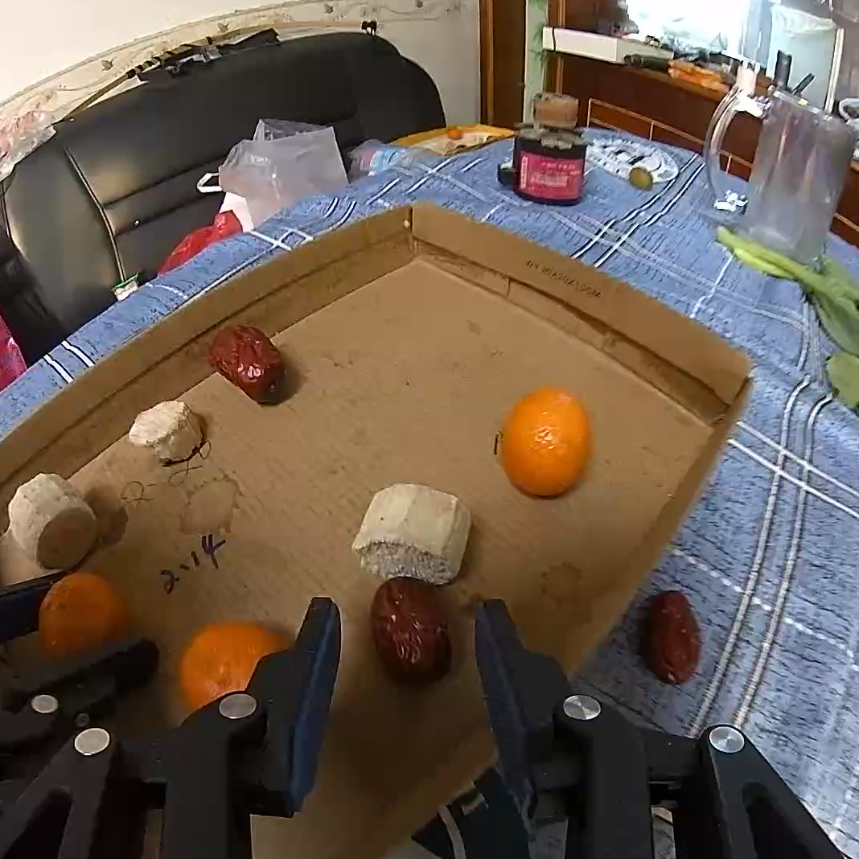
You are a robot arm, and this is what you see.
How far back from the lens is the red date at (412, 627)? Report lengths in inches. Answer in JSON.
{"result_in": 5.2}
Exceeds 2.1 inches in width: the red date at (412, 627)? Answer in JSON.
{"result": false}
